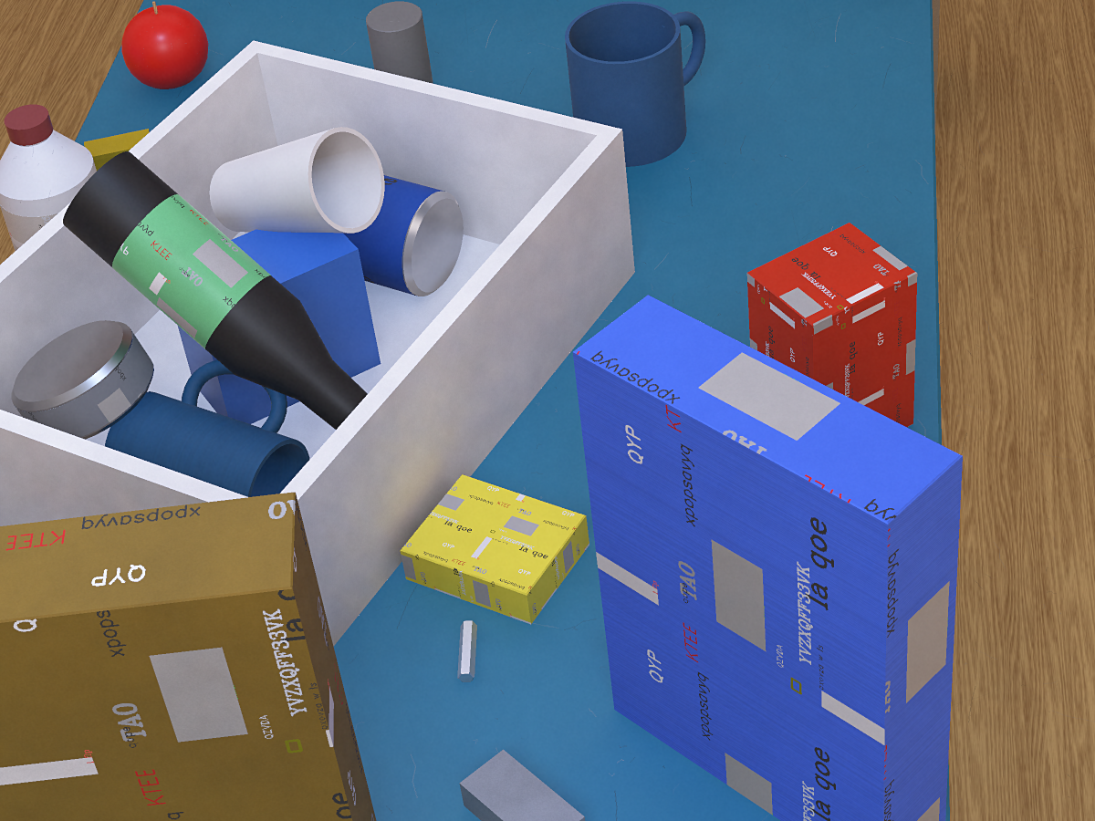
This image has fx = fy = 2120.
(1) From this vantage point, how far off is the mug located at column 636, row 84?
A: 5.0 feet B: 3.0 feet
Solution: A
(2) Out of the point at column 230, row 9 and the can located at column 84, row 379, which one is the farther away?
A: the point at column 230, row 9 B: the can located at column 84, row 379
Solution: A
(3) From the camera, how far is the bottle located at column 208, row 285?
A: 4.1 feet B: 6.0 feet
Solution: A
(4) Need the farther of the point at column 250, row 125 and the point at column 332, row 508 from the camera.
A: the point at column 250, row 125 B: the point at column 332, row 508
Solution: A
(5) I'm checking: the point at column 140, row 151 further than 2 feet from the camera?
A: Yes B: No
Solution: A
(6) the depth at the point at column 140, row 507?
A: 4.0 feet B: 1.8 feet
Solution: A
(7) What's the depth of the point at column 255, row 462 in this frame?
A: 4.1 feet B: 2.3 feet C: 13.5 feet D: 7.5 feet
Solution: A
